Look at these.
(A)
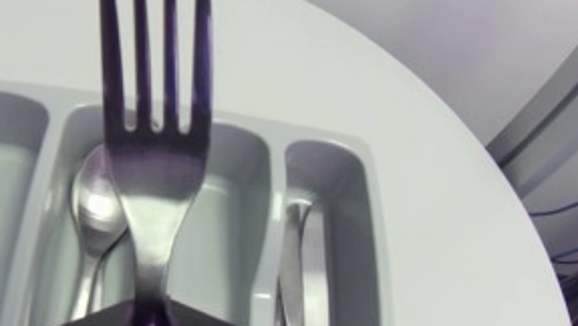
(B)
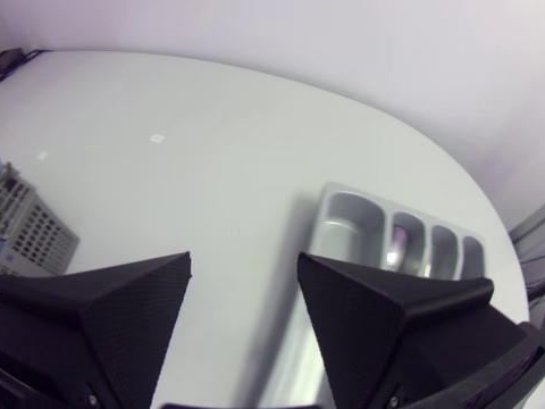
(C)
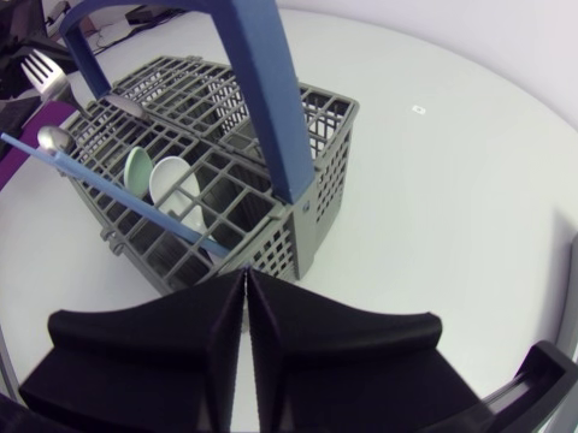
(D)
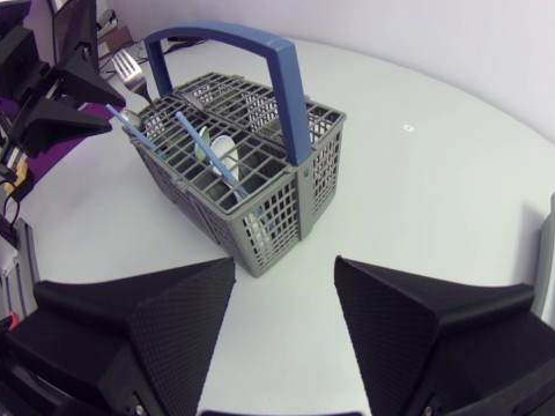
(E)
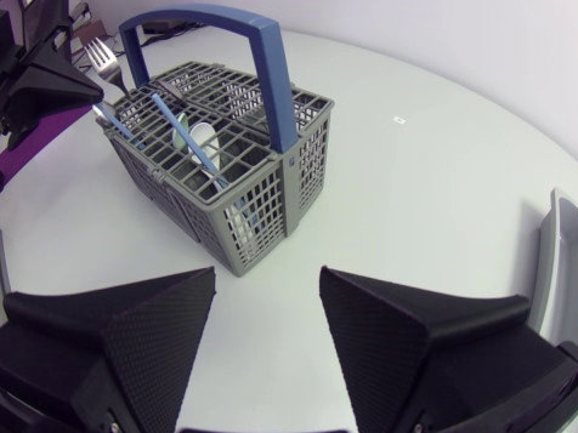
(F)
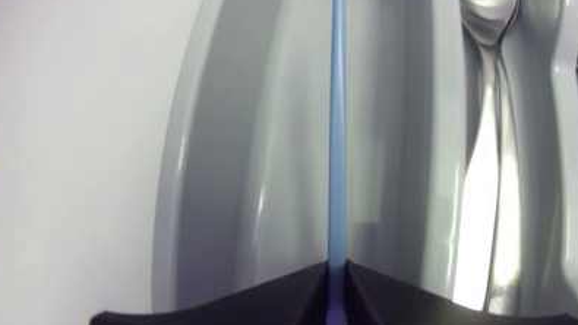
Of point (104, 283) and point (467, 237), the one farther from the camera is point (104, 283).
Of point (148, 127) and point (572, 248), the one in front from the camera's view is point (572, 248).
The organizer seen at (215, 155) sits 4.7 in from the camera.
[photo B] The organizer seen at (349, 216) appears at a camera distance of 12.9 in.
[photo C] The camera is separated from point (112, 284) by 9.0 in.
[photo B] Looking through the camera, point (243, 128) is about 16.0 in away.
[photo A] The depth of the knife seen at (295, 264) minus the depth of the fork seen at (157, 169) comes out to 7.4 in.
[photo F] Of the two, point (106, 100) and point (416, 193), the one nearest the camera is point (416, 193).
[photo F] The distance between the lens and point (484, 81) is 5.1 in.
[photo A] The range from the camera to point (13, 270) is 7.1 in.
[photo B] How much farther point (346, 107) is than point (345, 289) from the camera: 16.0 in.
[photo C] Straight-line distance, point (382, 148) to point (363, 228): 4.1 in.
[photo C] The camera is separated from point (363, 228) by 9.6 in.
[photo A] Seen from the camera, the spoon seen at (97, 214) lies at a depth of 9.8 in.
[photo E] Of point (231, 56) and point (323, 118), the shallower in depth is point (323, 118).
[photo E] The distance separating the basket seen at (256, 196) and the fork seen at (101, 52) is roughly 9.7 in.
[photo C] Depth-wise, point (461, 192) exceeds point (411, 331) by 8.2 in.
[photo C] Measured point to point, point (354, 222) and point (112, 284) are 9.7 in apart.
